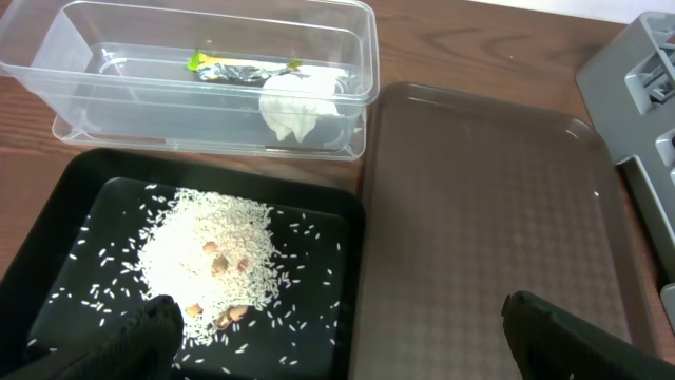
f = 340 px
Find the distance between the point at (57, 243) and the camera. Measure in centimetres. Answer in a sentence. I'd say 29.9 cm.
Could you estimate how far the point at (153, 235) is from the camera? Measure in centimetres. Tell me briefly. Roughly 32.2 cm from the viewpoint.
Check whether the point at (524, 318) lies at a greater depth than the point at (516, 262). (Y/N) N.
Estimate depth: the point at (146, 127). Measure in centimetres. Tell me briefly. 34.7 cm.
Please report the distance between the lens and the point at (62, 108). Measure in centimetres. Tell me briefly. Looks like 31.4 cm.
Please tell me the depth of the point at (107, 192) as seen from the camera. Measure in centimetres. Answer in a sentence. That's 33.5 cm.
